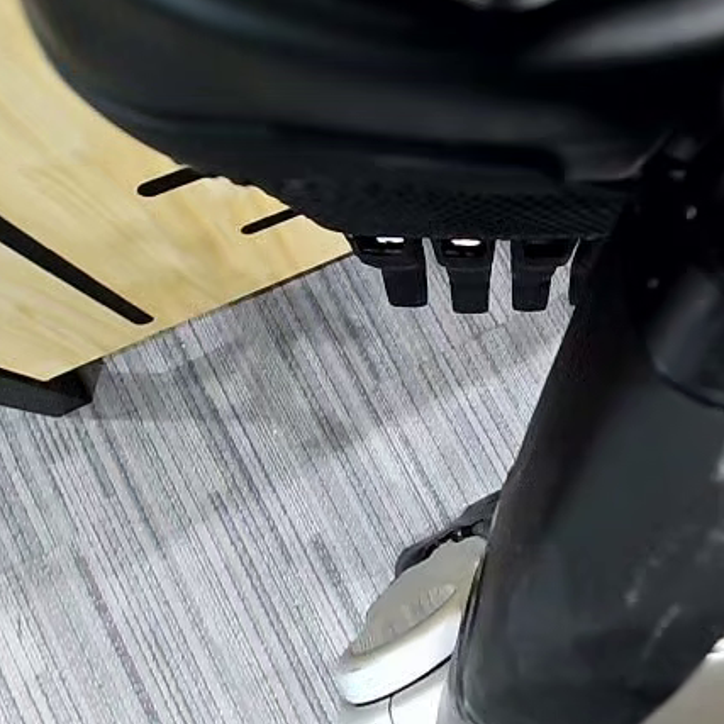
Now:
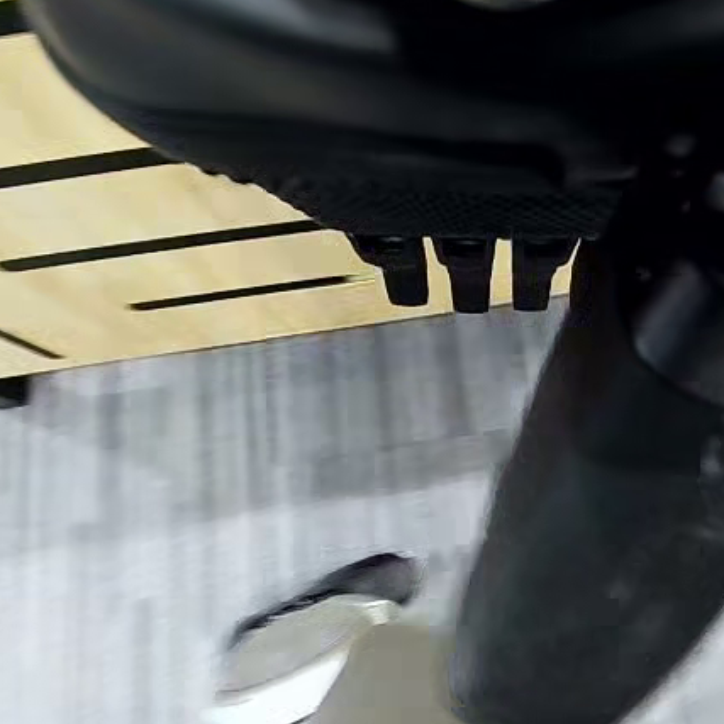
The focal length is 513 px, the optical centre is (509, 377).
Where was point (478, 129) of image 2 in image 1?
on the gripper
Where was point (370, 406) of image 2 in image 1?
[450, 299]
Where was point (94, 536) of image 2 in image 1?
[231, 499]
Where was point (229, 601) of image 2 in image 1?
[393, 506]
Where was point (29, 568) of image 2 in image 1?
[175, 552]
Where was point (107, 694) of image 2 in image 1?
[309, 628]
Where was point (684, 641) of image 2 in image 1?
on the gripper
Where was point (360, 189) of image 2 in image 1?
on the gripper
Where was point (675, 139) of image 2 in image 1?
on the gripper
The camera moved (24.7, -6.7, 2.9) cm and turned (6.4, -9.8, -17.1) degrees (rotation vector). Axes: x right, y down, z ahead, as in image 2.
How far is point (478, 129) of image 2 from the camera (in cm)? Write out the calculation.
In image 1: it moves with the camera, so can't triangulate
Estimated depth ≈ 5.5 cm
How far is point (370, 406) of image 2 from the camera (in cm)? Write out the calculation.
In image 1: (450, 299)
Lens distortion: small
With the camera's turn undone = (450, 299) rotated by (-6.4, 9.8, 17.1) degrees = (554, 356)
Parallax in x = 554 − 370 = 184 px
Pixels from centre = 554 − 509 = 45 px
Depth = (focal length × move right − pixels from centre × move ahead) ÷ parallax = (513 × 24.7 − 45 × 2.9) ÷ 184 = (12671.1 − 130.5) ÷ 184 = 12540.6 ÷ 184 = 68.2 cm
